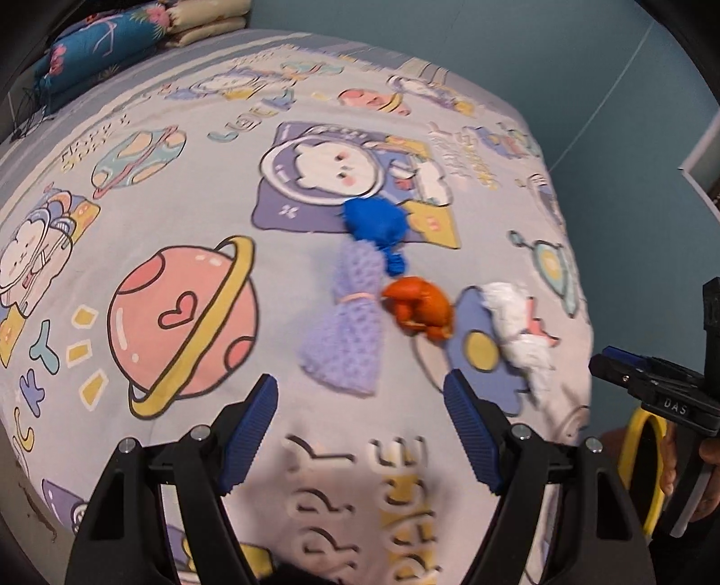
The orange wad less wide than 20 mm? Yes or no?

no

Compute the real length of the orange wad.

70 mm

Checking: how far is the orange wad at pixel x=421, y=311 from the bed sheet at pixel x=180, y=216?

270 mm

